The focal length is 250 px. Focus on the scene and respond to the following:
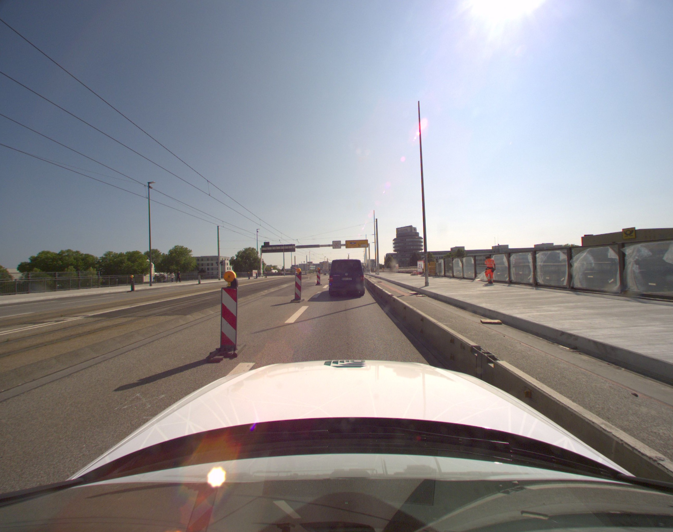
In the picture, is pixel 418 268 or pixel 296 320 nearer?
pixel 296 320

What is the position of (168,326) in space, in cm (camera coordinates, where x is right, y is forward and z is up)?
(-438, 638, -154)

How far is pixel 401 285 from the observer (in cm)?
2052

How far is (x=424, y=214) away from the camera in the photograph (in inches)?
644

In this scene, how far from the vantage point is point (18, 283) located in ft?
69.4

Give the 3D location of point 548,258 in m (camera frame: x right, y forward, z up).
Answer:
(9.89, 12.01, 0.29)

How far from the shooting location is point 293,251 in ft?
219

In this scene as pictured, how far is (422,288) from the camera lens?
14.9 m

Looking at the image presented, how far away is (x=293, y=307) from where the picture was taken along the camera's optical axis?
9.60 m

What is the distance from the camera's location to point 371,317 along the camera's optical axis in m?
7.53

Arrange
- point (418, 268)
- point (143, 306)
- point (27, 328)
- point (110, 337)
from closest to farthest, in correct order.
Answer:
point (110, 337), point (27, 328), point (143, 306), point (418, 268)

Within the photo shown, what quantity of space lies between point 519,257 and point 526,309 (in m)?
9.74

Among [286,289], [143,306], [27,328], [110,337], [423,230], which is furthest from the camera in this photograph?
[286,289]

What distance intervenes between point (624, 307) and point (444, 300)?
216 inches

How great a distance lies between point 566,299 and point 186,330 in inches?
456

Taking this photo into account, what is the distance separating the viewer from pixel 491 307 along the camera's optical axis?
7776 millimetres

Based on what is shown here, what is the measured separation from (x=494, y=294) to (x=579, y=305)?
10.3 feet

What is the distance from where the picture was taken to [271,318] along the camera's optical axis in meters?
7.63

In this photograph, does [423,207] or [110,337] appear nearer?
[110,337]

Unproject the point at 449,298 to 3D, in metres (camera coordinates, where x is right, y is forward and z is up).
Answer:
(4.62, 10.77, -1.42)

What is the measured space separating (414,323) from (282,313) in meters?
4.50

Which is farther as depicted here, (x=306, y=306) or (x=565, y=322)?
(x=306, y=306)

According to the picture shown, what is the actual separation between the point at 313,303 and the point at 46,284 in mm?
28854
